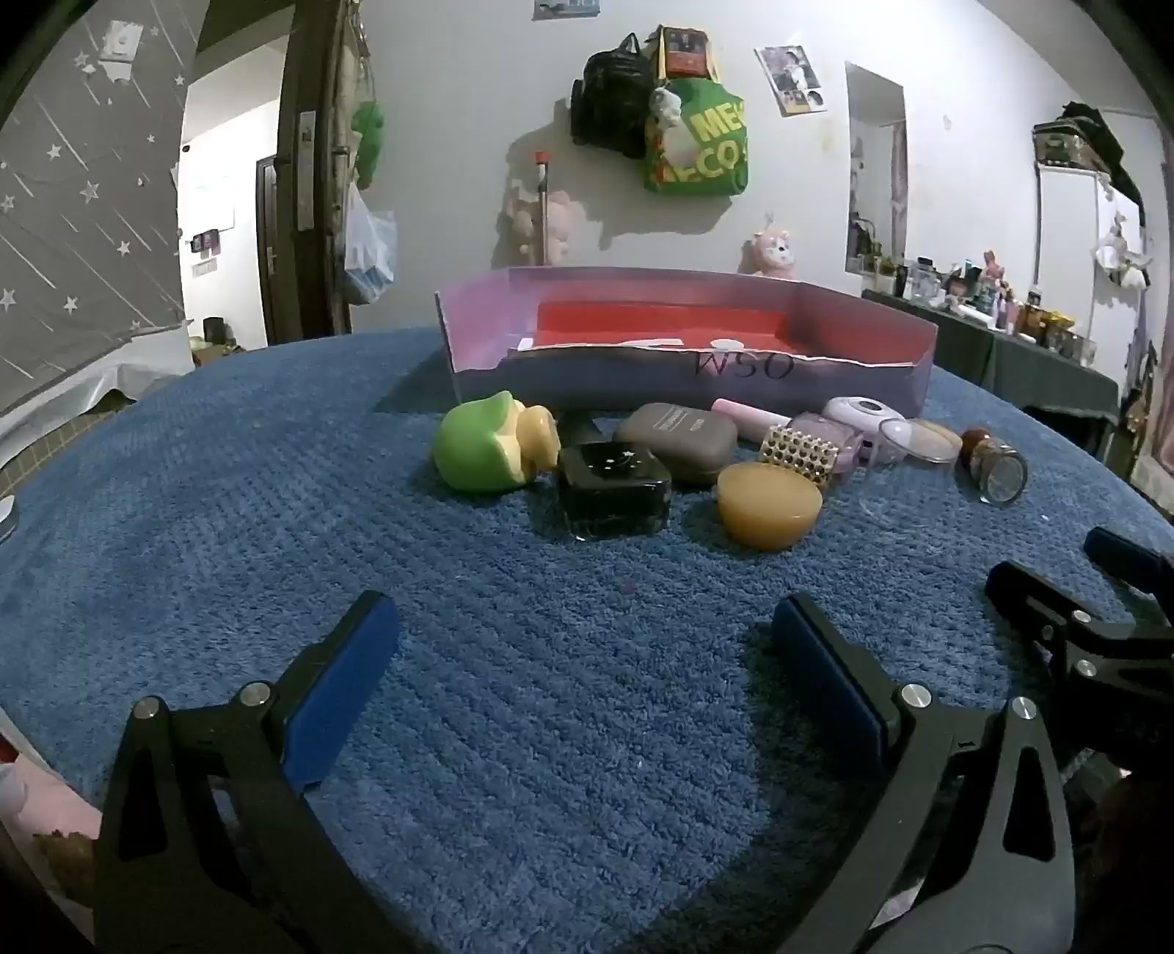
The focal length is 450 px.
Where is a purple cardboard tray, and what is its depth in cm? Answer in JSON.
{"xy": [734, 368], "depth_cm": 22.8}
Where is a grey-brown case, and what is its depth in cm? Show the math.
Location: (679, 441)
Opposite edges: (614, 433), (735, 455)
Size in the image = sqrt((735 - 614)^2 + (455 - 433)^2) = 123 px
Physical size ≈ 5.0 cm
Distance from the camera = focal length * physical size / size in the image = 450 * 5.0 / 123 = 18.3 cm
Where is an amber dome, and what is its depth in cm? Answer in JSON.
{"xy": [767, 507], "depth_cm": 13.5}
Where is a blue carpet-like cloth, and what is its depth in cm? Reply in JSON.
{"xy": [221, 514], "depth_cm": 15.0}
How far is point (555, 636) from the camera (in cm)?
11.1
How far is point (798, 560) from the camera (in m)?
0.135
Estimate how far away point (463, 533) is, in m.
0.149
